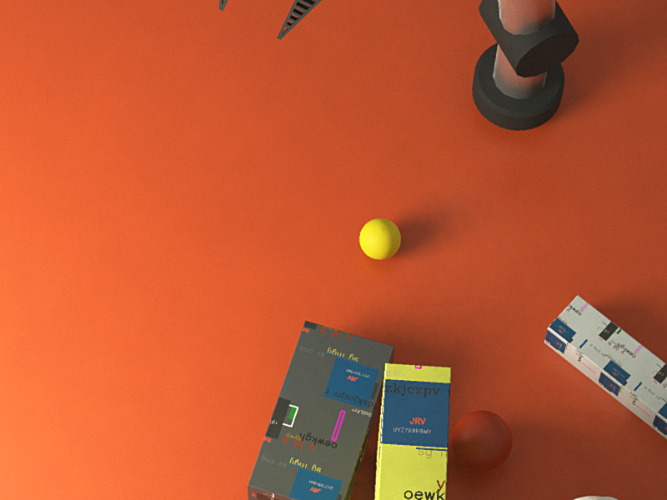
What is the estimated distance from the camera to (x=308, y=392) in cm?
221.4

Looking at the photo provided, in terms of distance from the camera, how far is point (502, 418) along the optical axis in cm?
222.7

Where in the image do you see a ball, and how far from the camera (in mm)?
(380, 238), 2308 mm

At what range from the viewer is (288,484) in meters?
2.175

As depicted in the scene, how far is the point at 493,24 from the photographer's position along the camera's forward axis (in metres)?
2.293

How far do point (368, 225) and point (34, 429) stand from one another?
37.2 centimetres

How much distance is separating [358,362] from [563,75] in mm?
383

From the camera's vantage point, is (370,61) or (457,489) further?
(370,61)

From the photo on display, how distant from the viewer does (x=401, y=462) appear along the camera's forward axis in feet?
6.632

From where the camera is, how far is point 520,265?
2.340 m

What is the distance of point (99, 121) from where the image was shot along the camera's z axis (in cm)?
240.1

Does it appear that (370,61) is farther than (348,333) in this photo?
Yes

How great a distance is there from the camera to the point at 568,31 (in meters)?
2.269

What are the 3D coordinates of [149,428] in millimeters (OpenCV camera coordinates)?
(-172, 167, 2260)

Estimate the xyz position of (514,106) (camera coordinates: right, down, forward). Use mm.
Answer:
(178, -142, 2377)

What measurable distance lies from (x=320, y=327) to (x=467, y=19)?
1.327 feet

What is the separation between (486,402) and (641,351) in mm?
153
